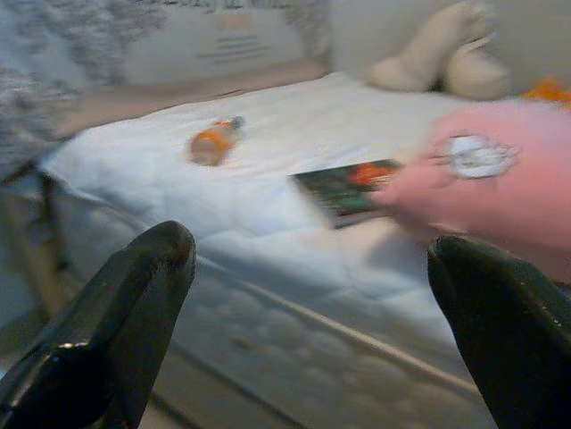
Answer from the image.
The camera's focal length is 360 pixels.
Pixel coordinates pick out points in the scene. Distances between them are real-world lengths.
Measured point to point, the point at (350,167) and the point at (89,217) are 494 mm apart.
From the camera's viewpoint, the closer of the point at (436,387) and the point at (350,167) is the point at (436,387).
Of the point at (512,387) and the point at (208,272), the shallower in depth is the point at (512,387).
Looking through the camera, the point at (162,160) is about 654 mm away.
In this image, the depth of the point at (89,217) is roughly 682 mm.
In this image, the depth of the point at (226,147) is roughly 660 mm.
